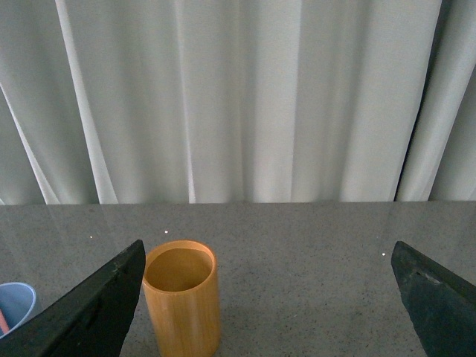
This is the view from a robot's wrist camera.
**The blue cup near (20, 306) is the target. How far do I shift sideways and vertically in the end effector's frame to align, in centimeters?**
26.0 centimeters to the left, 22.4 centimeters down

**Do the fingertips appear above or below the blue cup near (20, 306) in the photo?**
above

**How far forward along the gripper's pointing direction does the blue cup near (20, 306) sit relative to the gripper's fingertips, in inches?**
about 5.7 inches

